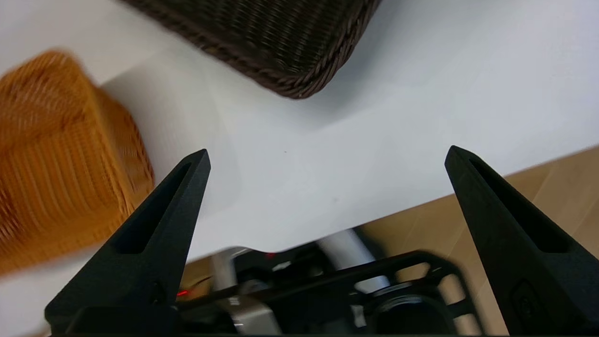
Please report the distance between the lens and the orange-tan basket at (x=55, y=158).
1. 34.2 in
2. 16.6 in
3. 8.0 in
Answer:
2.
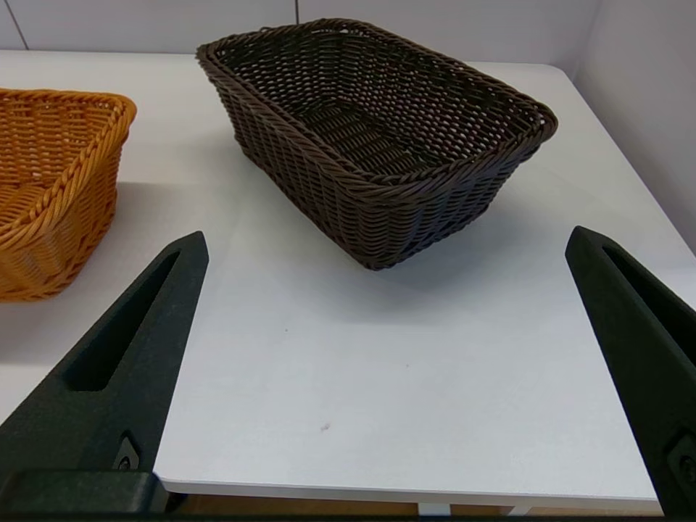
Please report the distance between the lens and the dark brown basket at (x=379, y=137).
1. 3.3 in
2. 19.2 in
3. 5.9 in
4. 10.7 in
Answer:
2.
